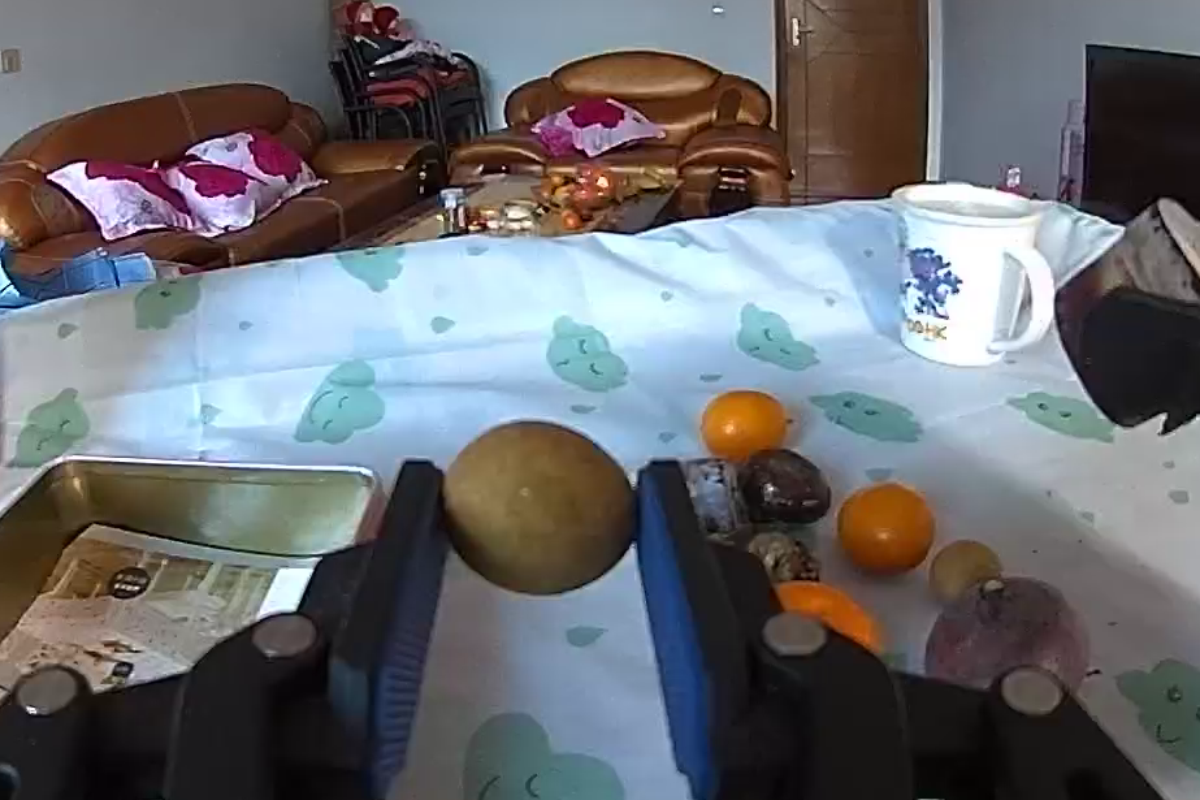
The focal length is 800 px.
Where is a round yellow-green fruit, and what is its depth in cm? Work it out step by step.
Pixel: (536, 506)
Edge pixels: (445, 507), (632, 507)
Span in the image = 632 - 445 = 187 px
Actual span ≈ 2.6 cm
Depth = focal length · actual span / span in the image = 800 · 2.6 / 187 = 11.1 cm
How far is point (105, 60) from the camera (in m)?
2.846
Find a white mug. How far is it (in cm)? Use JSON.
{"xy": [969, 242], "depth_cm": 40.9}
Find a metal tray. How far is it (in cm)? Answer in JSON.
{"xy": [44, 511], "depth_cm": 27.1}
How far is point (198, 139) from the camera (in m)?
2.987
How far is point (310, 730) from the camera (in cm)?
6.8
